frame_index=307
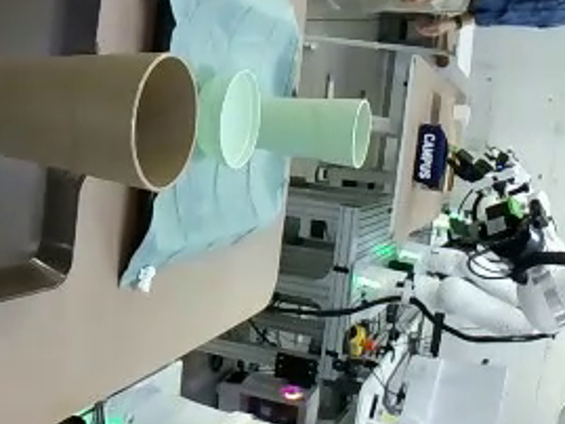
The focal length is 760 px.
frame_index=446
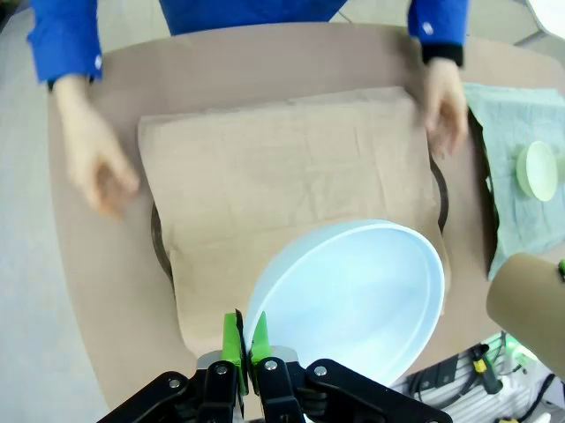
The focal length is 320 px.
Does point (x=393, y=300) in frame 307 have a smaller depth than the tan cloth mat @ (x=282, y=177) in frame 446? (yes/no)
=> no
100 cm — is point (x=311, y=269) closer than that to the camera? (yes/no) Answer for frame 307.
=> no
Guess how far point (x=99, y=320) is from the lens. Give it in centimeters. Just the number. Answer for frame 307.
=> 74
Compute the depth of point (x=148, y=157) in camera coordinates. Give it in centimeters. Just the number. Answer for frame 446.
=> 39
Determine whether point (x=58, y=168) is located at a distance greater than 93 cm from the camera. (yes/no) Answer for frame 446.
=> no
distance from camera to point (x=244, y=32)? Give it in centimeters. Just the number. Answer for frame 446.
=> 43
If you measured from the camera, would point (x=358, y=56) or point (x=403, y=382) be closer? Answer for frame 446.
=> point (x=358, y=56)
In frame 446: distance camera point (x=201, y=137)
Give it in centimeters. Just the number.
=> 41
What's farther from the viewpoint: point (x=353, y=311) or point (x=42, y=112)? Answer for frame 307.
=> point (x=353, y=311)
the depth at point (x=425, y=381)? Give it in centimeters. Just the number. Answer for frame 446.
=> 62
